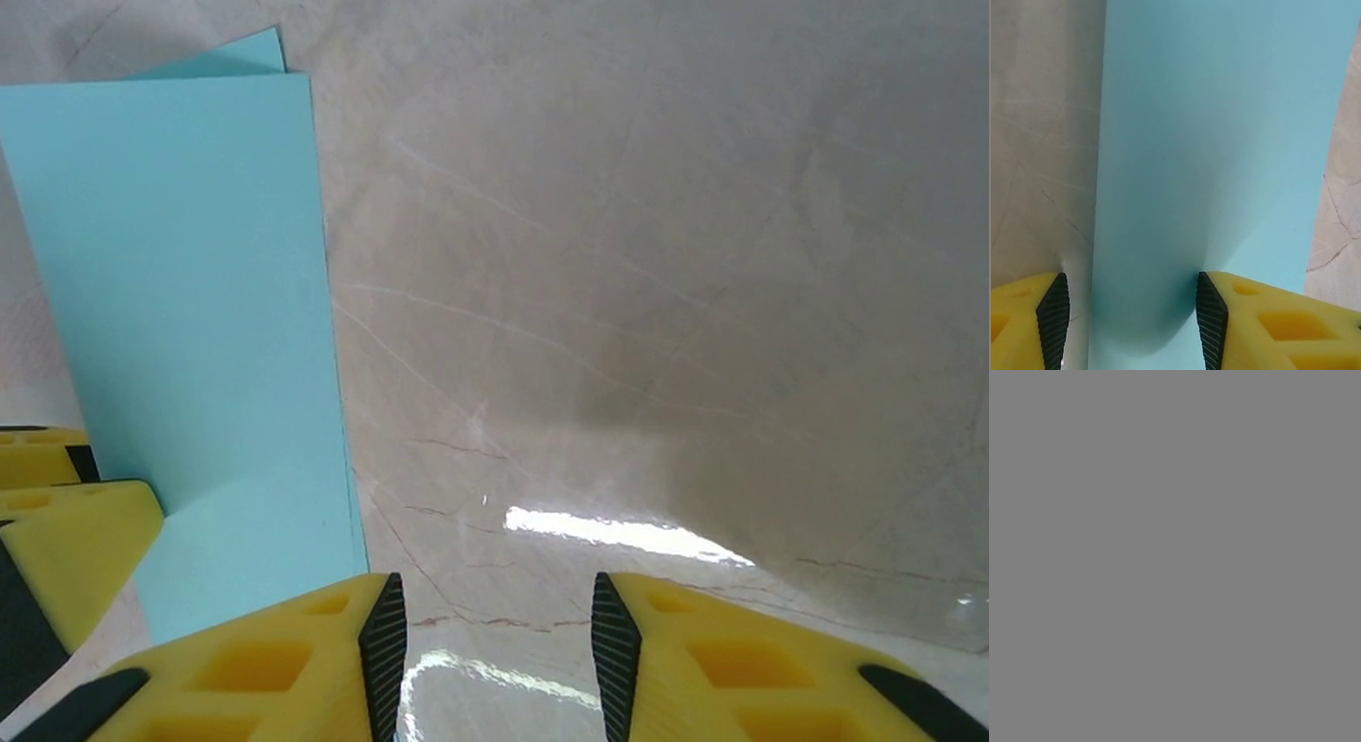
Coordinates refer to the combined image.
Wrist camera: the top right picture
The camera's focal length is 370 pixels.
1. Please report the up or down distance, in the wrist camera image, between the gripper's pointing line and the paper @ (1237,93). A rough figure will do.
43 mm up
2. In this wrist-cam shot, is the paper @ (1237,93) right of the fingers?
yes
3. Given the gripper's current pointing direction, how far ahead of the fingertips is the paper @ (1237,93)? A rough figure will do.
approximately 27 mm
